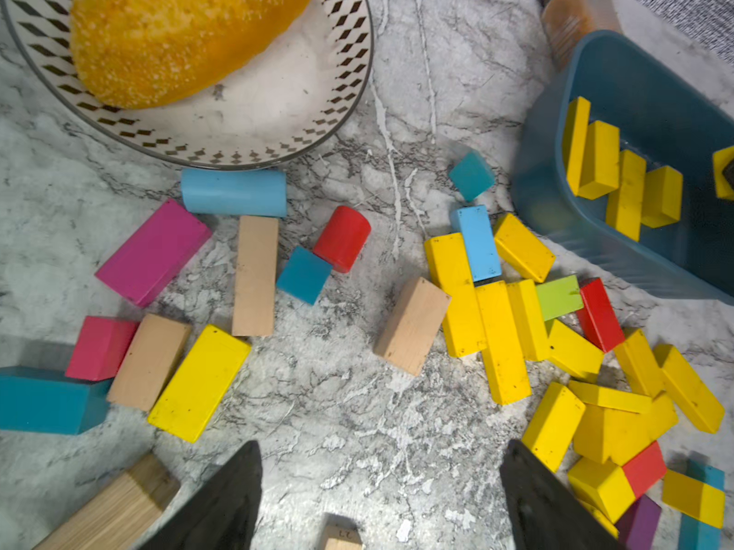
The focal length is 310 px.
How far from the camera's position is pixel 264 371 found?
209 mm

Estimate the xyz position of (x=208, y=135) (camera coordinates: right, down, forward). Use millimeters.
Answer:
(-105, -86, 209)

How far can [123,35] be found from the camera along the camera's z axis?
158 millimetres

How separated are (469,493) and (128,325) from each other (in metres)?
0.258

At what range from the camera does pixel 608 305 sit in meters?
0.272

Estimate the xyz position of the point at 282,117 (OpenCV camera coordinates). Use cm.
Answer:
(-6.0, -10.6, 22.6)

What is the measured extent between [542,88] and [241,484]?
376 millimetres

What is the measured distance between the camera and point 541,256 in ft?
0.855

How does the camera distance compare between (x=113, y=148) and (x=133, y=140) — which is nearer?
(x=133, y=140)

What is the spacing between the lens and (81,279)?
19.2cm

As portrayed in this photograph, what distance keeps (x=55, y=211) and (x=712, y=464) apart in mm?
594

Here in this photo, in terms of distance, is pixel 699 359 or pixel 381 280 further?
pixel 699 359

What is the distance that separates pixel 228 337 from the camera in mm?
194

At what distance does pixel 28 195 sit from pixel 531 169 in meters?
0.338

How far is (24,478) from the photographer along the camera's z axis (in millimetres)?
174

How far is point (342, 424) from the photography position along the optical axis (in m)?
0.216

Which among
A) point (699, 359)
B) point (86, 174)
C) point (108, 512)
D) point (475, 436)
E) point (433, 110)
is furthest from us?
point (699, 359)
